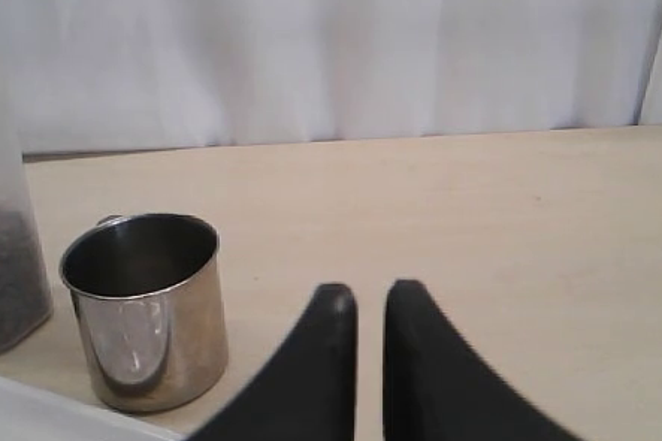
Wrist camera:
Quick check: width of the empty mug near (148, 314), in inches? roughly 3.0 in
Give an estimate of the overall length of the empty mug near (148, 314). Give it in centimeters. roughly 11.0 cm
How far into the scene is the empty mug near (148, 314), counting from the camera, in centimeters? roughly 37.2 cm
